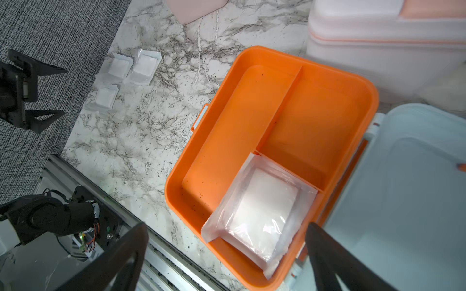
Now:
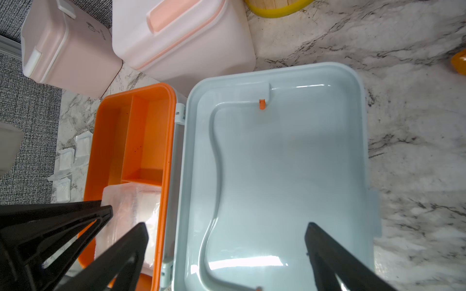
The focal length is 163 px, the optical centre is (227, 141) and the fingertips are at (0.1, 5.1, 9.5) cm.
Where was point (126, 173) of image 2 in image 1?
[260, 144]
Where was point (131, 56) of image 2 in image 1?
[334, 23]
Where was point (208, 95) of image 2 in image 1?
[403, 120]
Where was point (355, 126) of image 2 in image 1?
out of view
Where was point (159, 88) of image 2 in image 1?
[353, 80]
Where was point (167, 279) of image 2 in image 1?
[295, 282]
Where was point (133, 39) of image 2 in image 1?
[364, 9]
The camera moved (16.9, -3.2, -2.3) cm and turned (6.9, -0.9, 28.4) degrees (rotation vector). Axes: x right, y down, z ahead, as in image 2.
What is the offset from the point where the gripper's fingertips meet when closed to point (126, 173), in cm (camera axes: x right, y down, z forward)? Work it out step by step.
In image 1: (260, 144)
Lens distortion: small
Corrected for the turn = (260, 144) rotated by (-6.9, 0.9, -28.4) degrees = (265, 146)
Disparity in x = 265 - 126 = 139 px
Pixels from centre = 265 - 227 = 38 px
Depth = (focal length * move right - pixels from centre * move ahead) / disparity = (163 * 16.9 - 38 * (-2.3)) / 139 = (2754.7 - (-87.4)) / 139 = 2842.1 / 139 = 20.4 cm
Right of the camera ~ -12.6 cm
Down from the camera ~ 3.8 cm
Offset = (right, down, depth) - fingertips = (-12.6, 3.8, 20.4) - (0.1, 5.1, 9.5) = (-12.7, -1.3, 10.9) cm
Between the fingers? no
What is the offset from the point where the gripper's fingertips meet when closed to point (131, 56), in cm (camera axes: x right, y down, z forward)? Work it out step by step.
In image 1: (334, 23)
Lens distortion: small
Corrected for the turn = (334, 23) rotated by (-6.9, 0.9, -28.4) degrees = (269, 16)
Disparity in x = 269 - 131 = 138 px
Pixels from centre = 269 - 227 = 42 px
Depth = (focal length * move right - pixels from centre * move ahead) / disparity = (163 * 16.9 - 42 * (-2.3)) / 138 = (2754.7 - (-96.6)) / 138 = 2851.3 / 138 = 20.7 cm
Right of the camera ~ -12.2 cm
Down from the camera ~ -10.1 cm
Offset = (right, down, depth) - fingertips = (-12.2, -10.1, 20.7) - (0.1, 5.1, 9.5) = (-12.3, -15.2, 11.2) cm
Between the fingers? no
